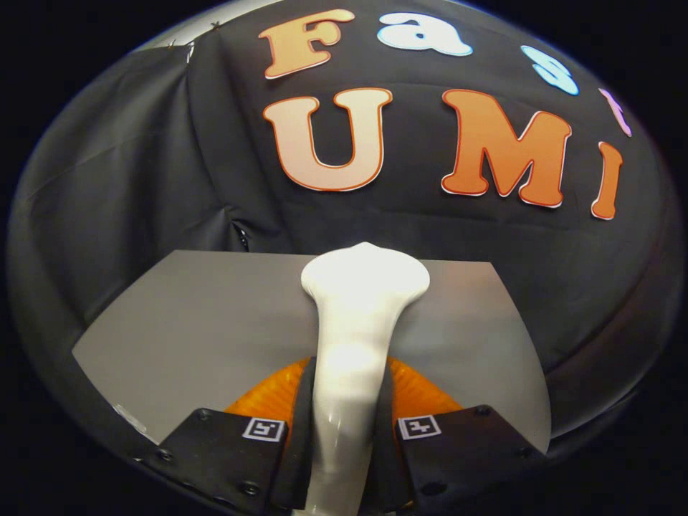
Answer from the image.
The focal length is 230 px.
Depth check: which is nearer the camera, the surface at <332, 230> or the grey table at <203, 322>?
grey table at <203, 322>

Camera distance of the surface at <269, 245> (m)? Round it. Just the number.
0.77

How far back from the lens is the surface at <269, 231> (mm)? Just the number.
724

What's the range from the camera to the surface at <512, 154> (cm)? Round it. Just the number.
40

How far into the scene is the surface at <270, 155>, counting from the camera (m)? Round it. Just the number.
0.56

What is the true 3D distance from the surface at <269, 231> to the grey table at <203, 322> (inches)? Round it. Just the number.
22

